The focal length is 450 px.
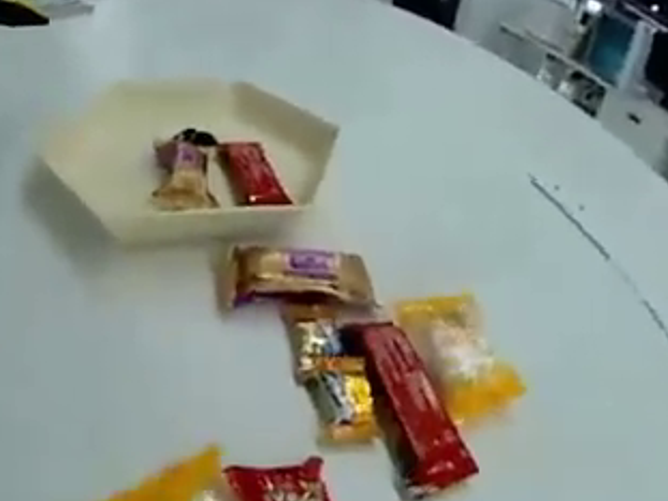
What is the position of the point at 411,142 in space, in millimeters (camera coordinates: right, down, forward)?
(80, -107, 442)

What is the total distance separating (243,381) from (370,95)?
0.42m

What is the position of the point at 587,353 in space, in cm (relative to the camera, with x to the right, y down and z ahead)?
(18.4, 6.1, 27.9)

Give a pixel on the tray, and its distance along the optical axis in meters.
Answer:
(97, 185), 0.271 meters

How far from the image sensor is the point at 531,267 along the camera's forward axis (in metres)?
0.33

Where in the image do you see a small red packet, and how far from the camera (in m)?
(282, 491), 0.147 m

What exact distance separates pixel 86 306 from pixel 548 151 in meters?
0.59

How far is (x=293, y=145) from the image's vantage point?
357 mm

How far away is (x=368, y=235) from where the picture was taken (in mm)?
304

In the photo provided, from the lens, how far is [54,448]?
5.68 inches

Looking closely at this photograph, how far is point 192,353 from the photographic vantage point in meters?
0.20

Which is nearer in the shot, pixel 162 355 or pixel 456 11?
pixel 162 355

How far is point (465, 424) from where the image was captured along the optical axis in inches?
8.23

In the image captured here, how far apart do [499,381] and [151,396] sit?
0.17 metres

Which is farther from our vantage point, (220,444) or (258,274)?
(258,274)

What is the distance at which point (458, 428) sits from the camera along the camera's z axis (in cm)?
20.6

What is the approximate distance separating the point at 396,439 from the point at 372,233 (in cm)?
15.1

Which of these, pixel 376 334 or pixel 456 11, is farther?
pixel 456 11

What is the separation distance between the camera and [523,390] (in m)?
0.22

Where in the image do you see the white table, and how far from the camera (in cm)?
(28,383), 16.2 cm
